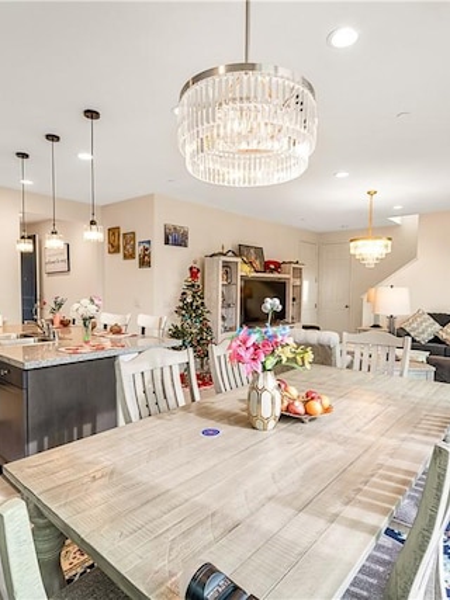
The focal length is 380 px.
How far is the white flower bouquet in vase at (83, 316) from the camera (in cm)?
315.0
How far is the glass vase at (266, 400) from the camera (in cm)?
160.1
